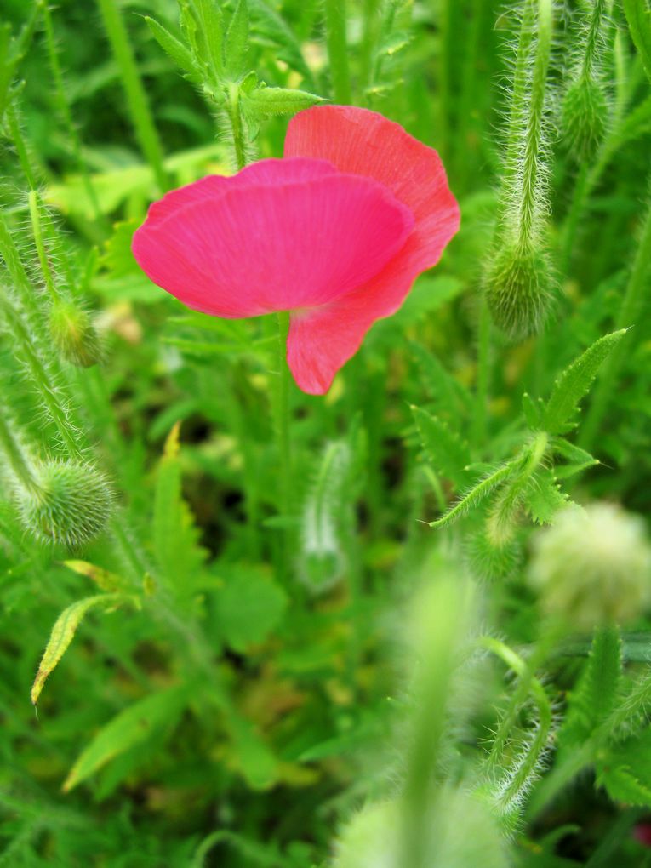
> What's the overall length of the poppy petal at (x=418, y=254)? Answer in a sentence.
The longest measurement of the poppy petal at (x=418, y=254) is around 5.4 centimetres.
> Is the breadth of the pink poppy flower at (x=309, y=233) smaller than 13 centimetres?
Yep.
> how big is the poppy seed pod at (x=518, y=290) lengthwise
Answer in a sentence.
The estimate for the length of the poppy seed pod at (x=518, y=290) is 1.9 centimetres.
> From where this photo was taken, how far away is the green plant stalk at (x=284, y=438)? Answer in a sentence.
Along the camera's viewing axis, the green plant stalk at (x=284, y=438) is 28.4 centimetres out.
> How wide does the poppy seed pod at (x=518, y=290) measure? Answer in a sentence.
The estimated width of the poppy seed pod at (x=518, y=290) is 1.3 centimetres.
> The narrow leaf at (x=128, y=732) — how wide is it in reality? Answer in a sentence.
The breadth of the narrow leaf at (x=128, y=732) is about 0.9 centimetres.
> Of the narrow leaf at (x=128, y=732) and the poppy seed pod at (x=518, y=290), which one is farther from the camera? Answer in a sentence.
Measured from the camera, the farther of the poppy seed pod at (x=518, y=290) and the narrow leaf at (x=128, y=732) is the narrow leaf.
